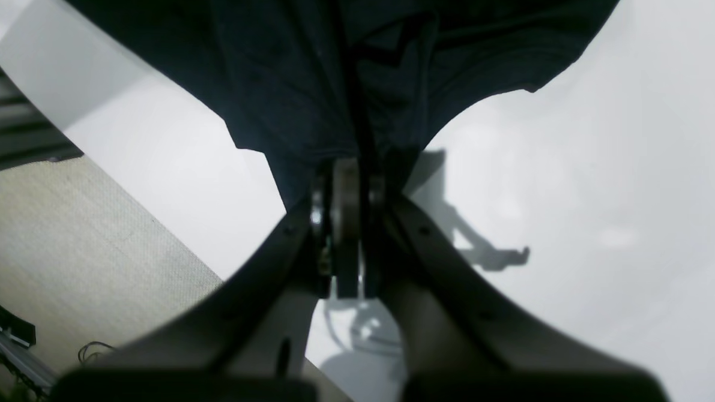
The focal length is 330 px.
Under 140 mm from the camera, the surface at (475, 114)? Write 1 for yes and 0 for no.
0
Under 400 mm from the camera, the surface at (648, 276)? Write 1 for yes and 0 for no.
1
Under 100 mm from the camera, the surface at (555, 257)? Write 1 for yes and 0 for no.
0
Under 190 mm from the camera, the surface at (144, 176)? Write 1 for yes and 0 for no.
0
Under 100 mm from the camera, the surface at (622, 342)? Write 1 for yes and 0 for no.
0
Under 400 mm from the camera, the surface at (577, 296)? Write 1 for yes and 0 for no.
1
